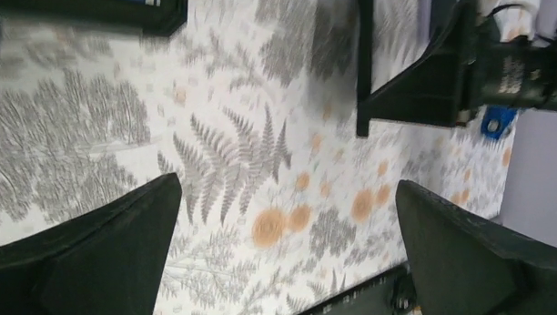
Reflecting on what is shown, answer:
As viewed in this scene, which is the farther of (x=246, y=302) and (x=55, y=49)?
(x=246, y=302)

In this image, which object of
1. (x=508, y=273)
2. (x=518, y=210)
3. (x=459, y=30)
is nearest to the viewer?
(x=508, y=273)

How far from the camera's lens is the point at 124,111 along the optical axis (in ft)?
0.88

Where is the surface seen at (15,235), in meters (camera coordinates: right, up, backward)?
(-0.161, -0.047, -0.245)

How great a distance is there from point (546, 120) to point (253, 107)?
0.69 metres

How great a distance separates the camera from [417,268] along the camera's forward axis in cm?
12.4

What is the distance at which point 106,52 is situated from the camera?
0.827 ft

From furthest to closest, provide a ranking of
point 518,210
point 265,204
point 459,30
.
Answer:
point 518,210 > point 265,204 > point 459,30

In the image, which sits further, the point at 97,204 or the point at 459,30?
the point at 459,30

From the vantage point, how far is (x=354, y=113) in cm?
42.7

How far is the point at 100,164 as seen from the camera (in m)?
0.27

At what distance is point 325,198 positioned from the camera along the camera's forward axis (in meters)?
0.43

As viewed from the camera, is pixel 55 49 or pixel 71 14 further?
pixel 55 49

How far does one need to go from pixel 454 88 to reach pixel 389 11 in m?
0.16

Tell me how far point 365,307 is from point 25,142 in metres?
0.45

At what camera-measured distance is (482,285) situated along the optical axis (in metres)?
0.08

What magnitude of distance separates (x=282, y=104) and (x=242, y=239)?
0.426 feet

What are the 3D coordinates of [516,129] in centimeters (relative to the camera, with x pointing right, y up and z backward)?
(49.5, 5.8, -79.1)

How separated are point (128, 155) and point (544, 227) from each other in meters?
0.83

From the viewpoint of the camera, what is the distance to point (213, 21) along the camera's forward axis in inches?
11.56

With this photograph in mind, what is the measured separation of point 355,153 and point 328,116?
0.226 ft

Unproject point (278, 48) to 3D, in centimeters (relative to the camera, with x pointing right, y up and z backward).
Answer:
(0.1, 9.6, -34.0)

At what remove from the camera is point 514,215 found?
81.9 centimetres
